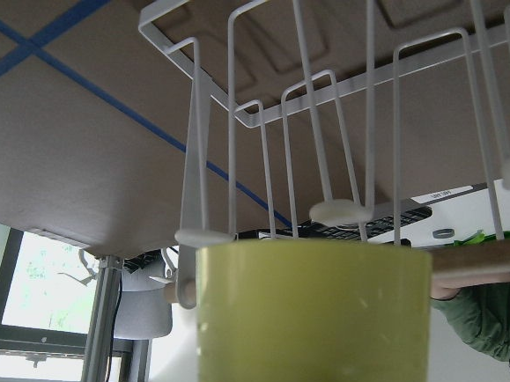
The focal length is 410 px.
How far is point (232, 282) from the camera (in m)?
0.12
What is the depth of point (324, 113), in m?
0.36
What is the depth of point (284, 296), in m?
0.11
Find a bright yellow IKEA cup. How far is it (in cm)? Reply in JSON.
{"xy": [314, 327], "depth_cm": 10.7}
